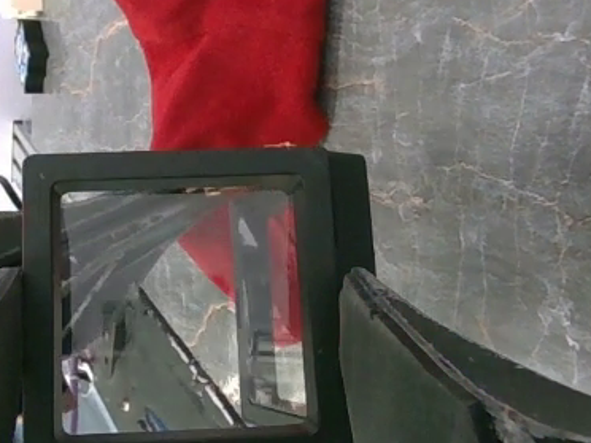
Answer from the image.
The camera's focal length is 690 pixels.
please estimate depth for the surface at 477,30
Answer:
200mm
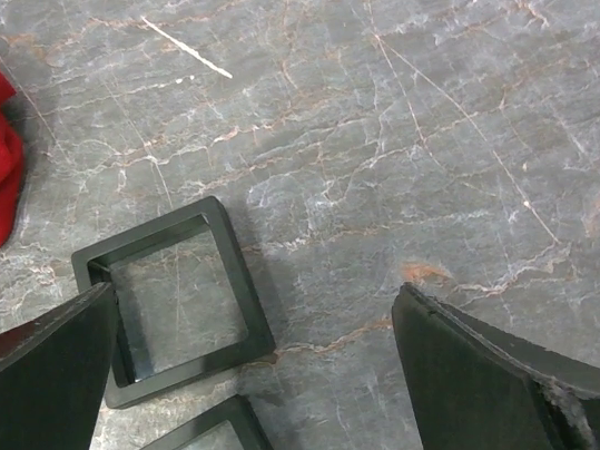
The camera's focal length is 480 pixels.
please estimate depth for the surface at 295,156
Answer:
227mm
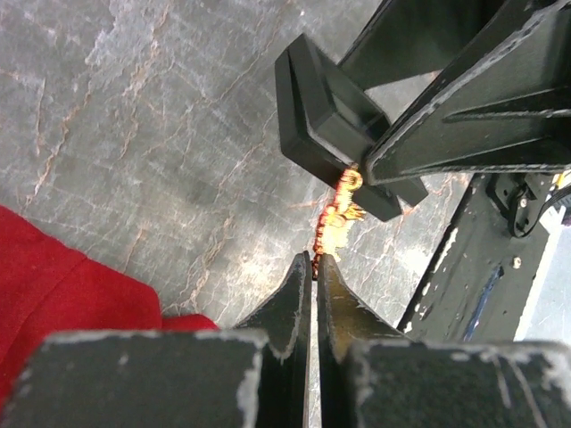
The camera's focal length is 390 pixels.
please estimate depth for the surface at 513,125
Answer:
137mm
